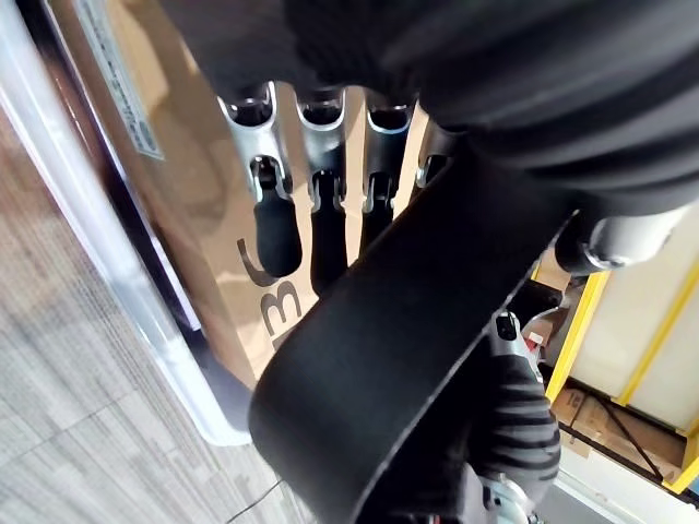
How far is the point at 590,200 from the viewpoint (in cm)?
7.3

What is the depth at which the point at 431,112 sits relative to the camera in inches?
2.62

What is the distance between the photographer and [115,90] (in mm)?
182

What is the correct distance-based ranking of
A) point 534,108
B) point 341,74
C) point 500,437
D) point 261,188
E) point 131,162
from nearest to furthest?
point 534,108
point 341,74
point 261,188
point 500,437
point 131,162

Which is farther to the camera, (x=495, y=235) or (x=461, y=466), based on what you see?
(x=461, y=466)

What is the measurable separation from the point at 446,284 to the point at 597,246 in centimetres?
3.7

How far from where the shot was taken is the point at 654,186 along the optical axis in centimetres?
6.2

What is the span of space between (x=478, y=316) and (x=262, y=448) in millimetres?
65

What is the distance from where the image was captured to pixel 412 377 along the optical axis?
7.9 cm

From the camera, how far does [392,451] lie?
0.234ft

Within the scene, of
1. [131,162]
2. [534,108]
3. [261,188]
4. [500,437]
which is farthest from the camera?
[131,162]

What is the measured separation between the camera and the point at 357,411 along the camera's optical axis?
0.247 feet

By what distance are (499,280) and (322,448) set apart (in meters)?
0.057

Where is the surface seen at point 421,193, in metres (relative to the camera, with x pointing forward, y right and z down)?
(0.087, 0.016, -0.022)

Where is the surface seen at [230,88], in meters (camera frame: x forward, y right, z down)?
(0.087, -0.032, -0.049)

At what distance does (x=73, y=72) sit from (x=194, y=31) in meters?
0.202

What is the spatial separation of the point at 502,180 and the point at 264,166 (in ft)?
0.234

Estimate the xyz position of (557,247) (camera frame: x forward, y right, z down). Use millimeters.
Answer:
(104, 61, -10)

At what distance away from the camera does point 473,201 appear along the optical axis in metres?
0.080

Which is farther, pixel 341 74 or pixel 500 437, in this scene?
pixel 500 437

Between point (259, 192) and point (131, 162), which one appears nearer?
point (259, 192)

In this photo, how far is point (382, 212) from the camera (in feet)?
0.430

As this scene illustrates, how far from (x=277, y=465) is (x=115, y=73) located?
0.660 ft
